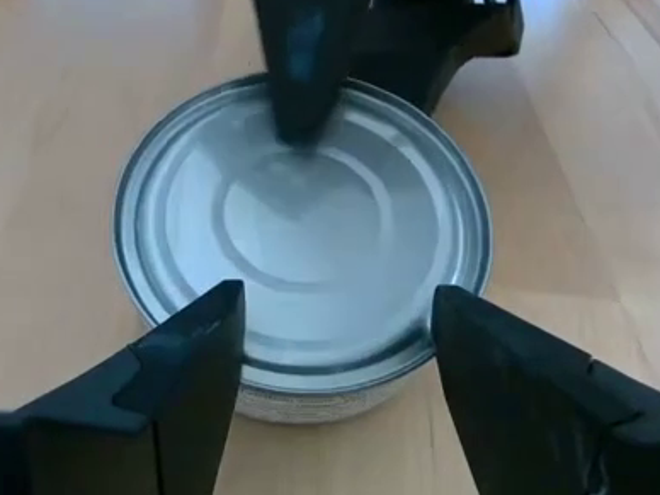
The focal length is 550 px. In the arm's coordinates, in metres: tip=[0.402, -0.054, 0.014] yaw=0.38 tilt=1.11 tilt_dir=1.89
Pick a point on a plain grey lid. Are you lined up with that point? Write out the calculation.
Plain grey lid: pixel (301, 227)
Going straight down, the gripper lands at: (329, 317)
Error right in the picture ≈ -0.005 m
Error up in the picture ≈ 0.022 m
Picture right, in the arm's axes = (cos(yaw), sin(yaw)) = (cos(0.38), sin(0.38)) = (0.929, 0.371)
Picture up, in the arm's axes = (-sin(yaw), cos(yaw)) = (-0.371, 0.929)
Move = error right × picture right + error up × picture up = -0.005 × (0.929, 0.371) + 0.022 × (-0.371, 0.929) = (-0.013, 0.019) m
New position = tip + move = (0.402, -0.054) + (-0.013, 0.019) = (0.389, -0.035) m
Length of the move = √((-0.013)² + 0.019²) = 0.023 m
Lined up (within 0.02 m)? 0.023 ≥ 0.02, so no
